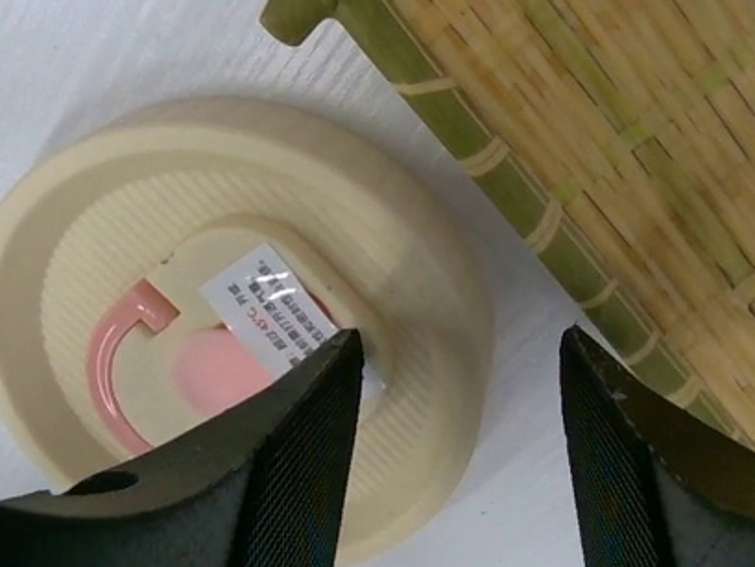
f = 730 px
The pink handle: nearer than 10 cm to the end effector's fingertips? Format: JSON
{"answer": true}

